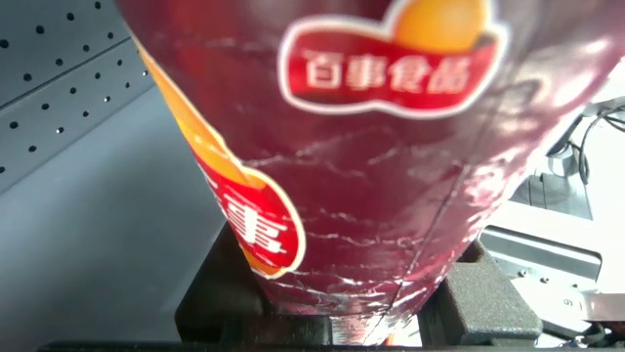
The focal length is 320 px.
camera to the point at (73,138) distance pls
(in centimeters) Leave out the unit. 27.3
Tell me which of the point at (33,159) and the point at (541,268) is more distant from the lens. point at (541,268)
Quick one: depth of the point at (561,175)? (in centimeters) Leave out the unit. 48.6
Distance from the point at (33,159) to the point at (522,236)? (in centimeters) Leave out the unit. 53.7
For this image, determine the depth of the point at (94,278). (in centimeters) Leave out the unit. 20.7
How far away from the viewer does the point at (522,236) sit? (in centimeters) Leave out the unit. 42.2
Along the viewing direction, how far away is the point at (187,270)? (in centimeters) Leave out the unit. 21.9
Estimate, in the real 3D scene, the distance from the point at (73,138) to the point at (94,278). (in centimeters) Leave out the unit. 13.5
